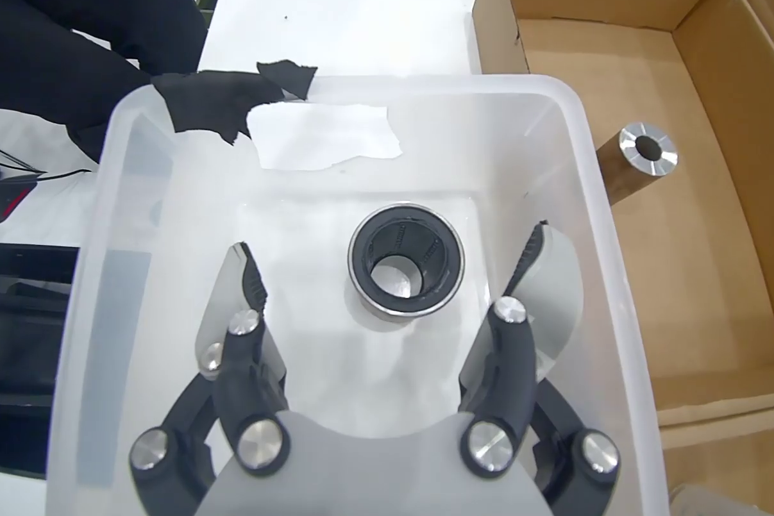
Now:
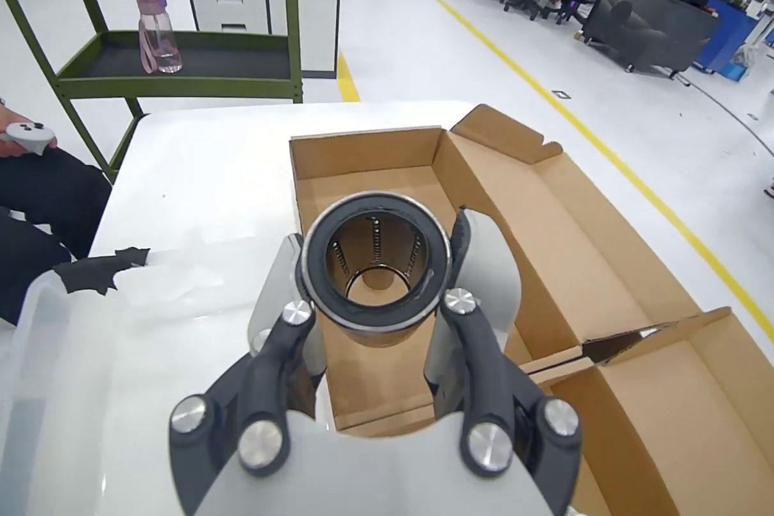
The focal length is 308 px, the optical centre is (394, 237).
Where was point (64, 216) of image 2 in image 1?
[154, 50]
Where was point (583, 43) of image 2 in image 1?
out of view
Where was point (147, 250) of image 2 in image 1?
[312, 70]
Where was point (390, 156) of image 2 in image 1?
[625, 1]
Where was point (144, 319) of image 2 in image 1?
[272, 188]
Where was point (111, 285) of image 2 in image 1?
[243, 128]
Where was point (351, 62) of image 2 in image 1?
out of view
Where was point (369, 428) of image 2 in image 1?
hidden
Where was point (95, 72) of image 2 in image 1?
out of view
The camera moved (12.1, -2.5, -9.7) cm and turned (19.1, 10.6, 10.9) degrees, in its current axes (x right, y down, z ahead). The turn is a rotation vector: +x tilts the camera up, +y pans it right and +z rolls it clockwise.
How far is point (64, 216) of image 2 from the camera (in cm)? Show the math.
In image 1: (154, 50)
Lens distortion: too large to triangulate
Estimated depth ≈ 53.2 cm
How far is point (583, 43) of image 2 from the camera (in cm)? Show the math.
In image 1: out of view, so can't triangulate
Estimated depth ≈ 272.6 cm
